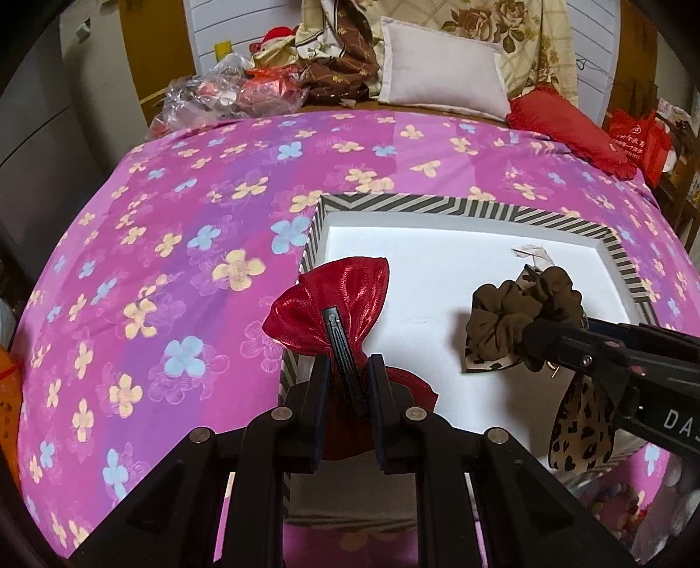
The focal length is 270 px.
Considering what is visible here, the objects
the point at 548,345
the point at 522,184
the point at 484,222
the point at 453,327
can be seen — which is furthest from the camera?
the point at 522,184

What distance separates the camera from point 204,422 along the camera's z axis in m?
0.14

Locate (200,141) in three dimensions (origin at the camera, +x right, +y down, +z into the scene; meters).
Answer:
(-0.315, -0.318, 0.434)

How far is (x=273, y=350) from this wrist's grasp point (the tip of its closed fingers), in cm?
6.9

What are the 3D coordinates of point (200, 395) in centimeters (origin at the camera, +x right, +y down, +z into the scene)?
(-10.3, 7.0, 15.5)

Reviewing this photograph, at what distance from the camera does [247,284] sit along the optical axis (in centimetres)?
20.7

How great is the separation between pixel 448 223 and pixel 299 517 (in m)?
0.25

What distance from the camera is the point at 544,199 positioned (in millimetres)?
279

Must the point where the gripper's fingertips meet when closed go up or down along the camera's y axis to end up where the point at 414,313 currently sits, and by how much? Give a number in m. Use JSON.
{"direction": "up", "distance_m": 0.021}

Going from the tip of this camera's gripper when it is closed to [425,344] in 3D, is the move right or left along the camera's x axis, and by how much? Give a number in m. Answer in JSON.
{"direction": "right", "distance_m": 0.050}

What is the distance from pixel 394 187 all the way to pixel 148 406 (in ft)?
0.99

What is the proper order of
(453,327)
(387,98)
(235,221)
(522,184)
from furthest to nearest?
(387,98), (522,184), (235,221), (453,327)

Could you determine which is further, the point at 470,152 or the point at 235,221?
the point at 470,152

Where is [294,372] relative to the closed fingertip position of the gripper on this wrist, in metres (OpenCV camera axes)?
(-0.030, 0.008, 0.009)

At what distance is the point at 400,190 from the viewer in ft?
0.86

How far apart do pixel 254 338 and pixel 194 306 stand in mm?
67

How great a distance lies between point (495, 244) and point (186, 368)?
0.922 ft

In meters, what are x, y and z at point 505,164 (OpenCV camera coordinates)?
(0.226, -0.189, 0.314)

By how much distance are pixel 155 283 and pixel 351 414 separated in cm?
22.6

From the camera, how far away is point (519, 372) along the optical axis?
0.15 meters

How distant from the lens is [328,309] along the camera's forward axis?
122mm

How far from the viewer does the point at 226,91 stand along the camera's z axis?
54.4 centimetres

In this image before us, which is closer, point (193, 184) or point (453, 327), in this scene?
point (453, 327)

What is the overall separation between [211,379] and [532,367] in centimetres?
20.0

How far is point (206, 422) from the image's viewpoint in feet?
0.47

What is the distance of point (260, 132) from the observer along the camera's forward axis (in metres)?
0.42

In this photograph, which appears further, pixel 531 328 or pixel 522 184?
pixel 522 184
